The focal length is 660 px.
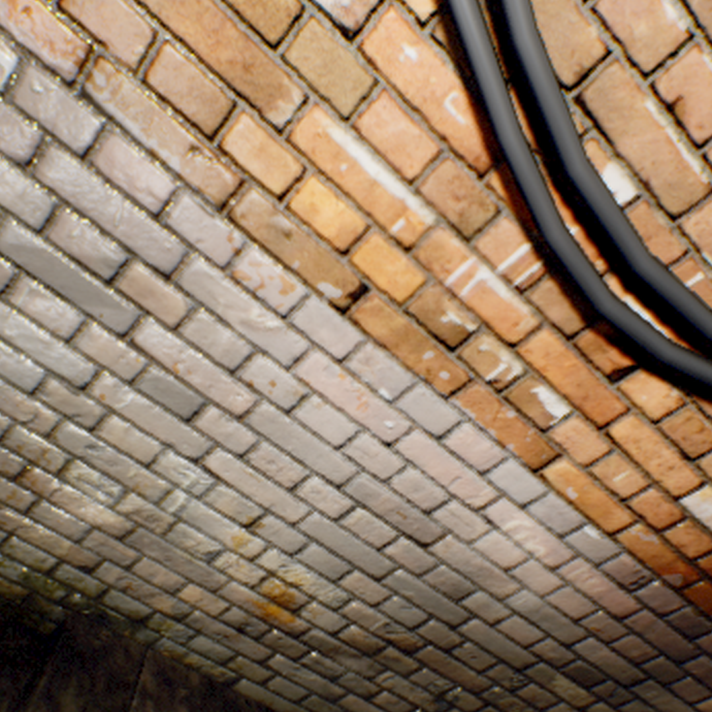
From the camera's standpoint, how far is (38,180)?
1284 millimetres

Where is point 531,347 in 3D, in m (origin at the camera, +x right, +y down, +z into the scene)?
(0.37, -0.01, 1.42)

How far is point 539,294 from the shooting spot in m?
1.36

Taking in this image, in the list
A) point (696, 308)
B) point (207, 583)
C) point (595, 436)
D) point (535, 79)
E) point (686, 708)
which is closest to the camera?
point (535, 79)

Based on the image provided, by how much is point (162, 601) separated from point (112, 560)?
0.21m

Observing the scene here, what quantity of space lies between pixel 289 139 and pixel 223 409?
0.61 m

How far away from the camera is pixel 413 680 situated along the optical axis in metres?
2.04

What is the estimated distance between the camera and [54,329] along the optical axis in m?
1.44

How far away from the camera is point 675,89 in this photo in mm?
1156

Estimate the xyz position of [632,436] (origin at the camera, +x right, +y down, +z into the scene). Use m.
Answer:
(0.64, 0.19, 1.53)

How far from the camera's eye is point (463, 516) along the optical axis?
1681 millimetres

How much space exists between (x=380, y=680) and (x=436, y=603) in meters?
0.42

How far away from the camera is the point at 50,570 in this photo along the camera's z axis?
181 cm

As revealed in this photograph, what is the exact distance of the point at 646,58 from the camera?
114 centimetres

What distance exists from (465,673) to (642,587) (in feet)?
2.07

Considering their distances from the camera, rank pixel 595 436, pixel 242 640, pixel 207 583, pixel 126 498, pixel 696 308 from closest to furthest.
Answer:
1. pixel 696 308
2. pixel 595 436
3. pixel 126 498
4. pixel 207 583
5. pixel 242 640

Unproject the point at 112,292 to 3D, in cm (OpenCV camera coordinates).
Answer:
(-51, -12, 139)

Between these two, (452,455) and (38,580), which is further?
(38,580)

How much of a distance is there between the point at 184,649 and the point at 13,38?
5.46ft

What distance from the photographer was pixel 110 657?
187cm

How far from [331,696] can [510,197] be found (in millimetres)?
1700

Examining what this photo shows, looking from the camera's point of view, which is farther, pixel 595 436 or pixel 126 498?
pixel 126 498
